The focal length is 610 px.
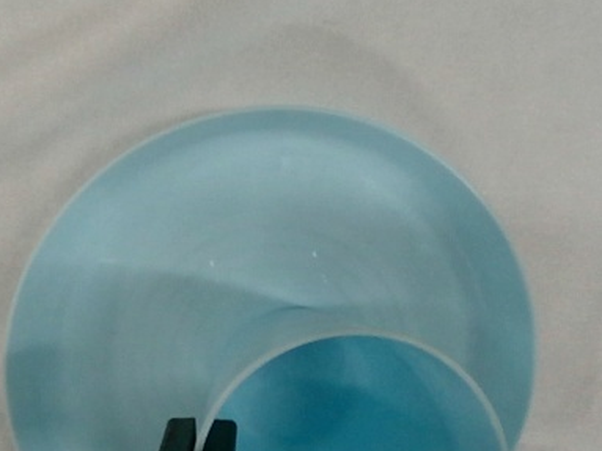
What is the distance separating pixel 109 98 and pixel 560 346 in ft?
0.64

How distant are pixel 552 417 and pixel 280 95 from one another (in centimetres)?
16.8

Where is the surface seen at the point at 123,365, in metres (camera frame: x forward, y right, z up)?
(0.212, -0.064, -0.050)

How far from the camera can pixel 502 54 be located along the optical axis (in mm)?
228

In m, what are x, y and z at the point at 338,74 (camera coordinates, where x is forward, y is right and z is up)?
(0.217, 0.013, 0.053)

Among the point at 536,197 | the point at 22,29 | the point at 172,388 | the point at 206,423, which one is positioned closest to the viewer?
the point at 206,423

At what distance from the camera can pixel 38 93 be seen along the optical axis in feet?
0.65

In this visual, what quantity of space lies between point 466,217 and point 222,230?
0.09 meters

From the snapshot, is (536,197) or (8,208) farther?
(536,197)

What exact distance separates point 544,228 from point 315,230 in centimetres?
8.9

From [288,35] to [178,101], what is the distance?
1.73 inches

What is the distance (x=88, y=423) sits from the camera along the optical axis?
21.2 centimetres

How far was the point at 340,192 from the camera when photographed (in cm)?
22.0

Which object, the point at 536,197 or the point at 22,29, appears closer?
the point at 22,29

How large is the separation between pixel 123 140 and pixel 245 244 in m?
0.06

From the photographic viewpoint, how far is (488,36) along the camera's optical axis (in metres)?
0.23

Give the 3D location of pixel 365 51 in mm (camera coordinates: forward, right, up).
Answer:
(218, 22, 61)

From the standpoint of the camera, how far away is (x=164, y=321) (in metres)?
0.21

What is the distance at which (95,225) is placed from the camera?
205 millimetres

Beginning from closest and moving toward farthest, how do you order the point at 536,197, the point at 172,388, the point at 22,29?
the point at 22,29 → the point at 172,388 → the point at 536,197

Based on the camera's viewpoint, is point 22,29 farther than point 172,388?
No

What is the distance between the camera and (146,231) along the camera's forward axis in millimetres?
208

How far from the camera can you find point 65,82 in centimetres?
20.0
